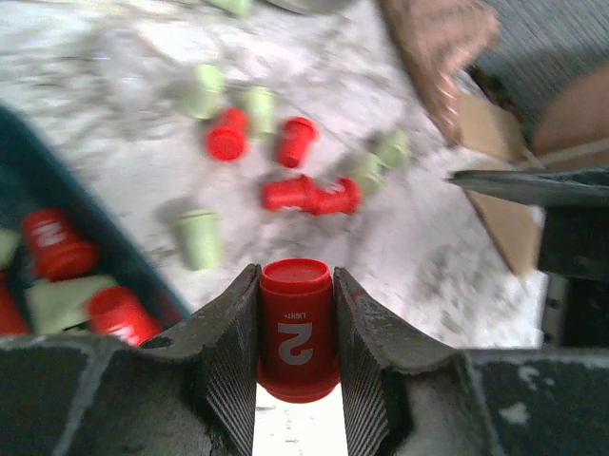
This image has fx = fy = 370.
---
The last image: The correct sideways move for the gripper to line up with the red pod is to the left.
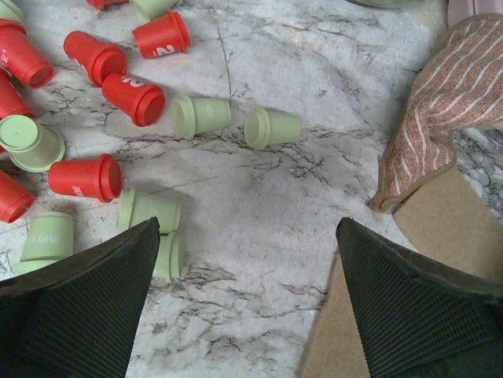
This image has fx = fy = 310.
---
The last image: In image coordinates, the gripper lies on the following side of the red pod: right.
